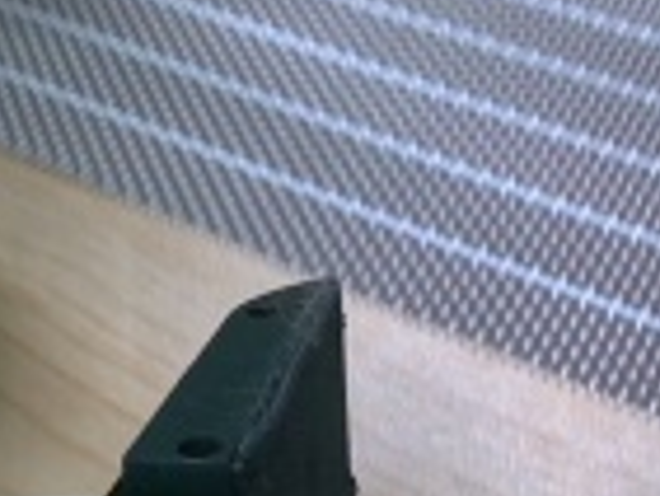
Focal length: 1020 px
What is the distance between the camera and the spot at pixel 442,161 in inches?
5.9 inches.
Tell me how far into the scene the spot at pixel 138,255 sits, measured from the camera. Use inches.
5.8 inches.
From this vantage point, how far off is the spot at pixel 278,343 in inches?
3.4 inches.
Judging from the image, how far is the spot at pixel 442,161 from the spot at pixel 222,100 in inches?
1.4 inches.
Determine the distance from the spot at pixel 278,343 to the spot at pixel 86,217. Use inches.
2.8 inches.
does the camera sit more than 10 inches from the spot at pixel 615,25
No.
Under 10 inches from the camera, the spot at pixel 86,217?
Yes.
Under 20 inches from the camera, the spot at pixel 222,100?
Yes.
